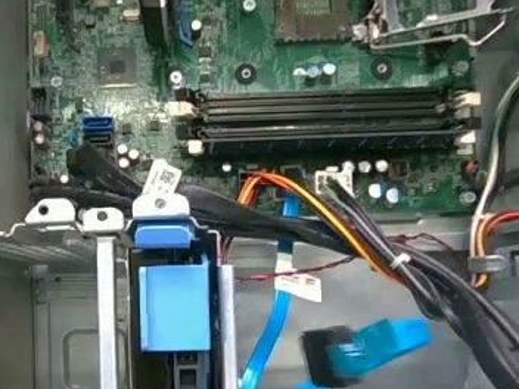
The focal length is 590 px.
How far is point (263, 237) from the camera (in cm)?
26.9
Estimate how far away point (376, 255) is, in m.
0.26
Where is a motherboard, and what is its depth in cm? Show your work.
Location: (214, 44)
Edge pixels: (31, 65), (472, 65)
Span in pixels = 472 − 31 = 441 px
True span ≈ 24.3 cm
Depth = focal length × true span / span in pixels = 590 × 24.3 / 441 = 32.5 cm
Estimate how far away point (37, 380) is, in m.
0.33
